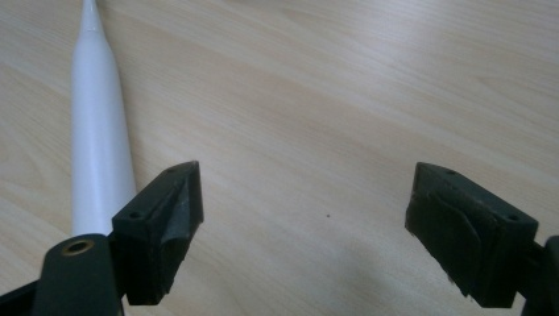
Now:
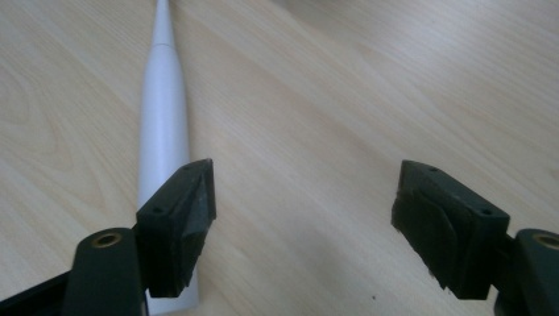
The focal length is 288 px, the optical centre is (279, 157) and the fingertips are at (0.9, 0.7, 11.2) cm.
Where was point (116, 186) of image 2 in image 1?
[56, 166]
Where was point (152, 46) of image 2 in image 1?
[79, 35]
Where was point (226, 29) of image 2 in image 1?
[156, 18]
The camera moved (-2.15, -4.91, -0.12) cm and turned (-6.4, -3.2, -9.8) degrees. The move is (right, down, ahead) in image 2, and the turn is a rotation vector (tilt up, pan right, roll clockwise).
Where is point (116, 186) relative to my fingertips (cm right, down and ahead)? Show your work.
Match in image 1: (56, 166)
Lens distortion: small
With the camera's turn undone = (56, 166) rotated by (6.4, 3.2, 9.8) degrees = (83, 99)
Parallax in y = 99 − 186 = -87 px
Pixels from centre = 99 − 157 = -58 px
Depth = (focal length × move down − pixels from centre × move ahead) / parallax = (288 × (-4.91) − (-58) × (-0.12)) / (-87) = (-1414.08 − 6.96) / (-87) = -1421.04 / (-87) = 16.3 cm
Right of the camera = (x − centre x) × depth / focal length = (116 − 279) × 16.3 / 288 = -9.2 cm
Down from the camera = (y − centre y) × depth / focal length = (186 − 157) × 16.3 / 288 = 1.6 cm
Offset = (right, down, depth) − fingertips = (-9.2, 1.6, 16.3) − (0.9, 0.7, 11.2) = (-10.1, 0.9, 5.1) cm
Would the fingertips close on that exact spot? no
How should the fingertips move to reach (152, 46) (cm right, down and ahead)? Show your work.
Match in image 1: (79, 35)
Lens distortion: small
With the camera's turn undone = (79, 35) rotated by (6.4, 3.2, 9.8) degrees = (117, -32)
Parallax in y = -32 − 46 = -78 px
Pixels from centre = -32 − 157 = -189 px
Depth = (focal length × move down − pixels from centre × move ahead) / parallax = (288 × (-4.91) − (-189) × (-0.12)) / (-78) = (-1414.08 − 22.68) / (-78) = -1436.76 / (-78) = 18.4 cm
Right of the camera = (x − centre x) × depth / focal length = (152 − 279) × 18.4 / 288 = -8.1 cm
Down from the camera = (y − centre y) × depth / focal length = (46 − 157) × 18.4 / 288 = -7.1 cm
Offset = (right, down, depth) − fingertips = (-8.1, -7.1, 18.4) − (0.9, 0.7, 11.2) = (-9.0, -7.8, 7.2) cm
Would the fingertips close on that exact spot? no
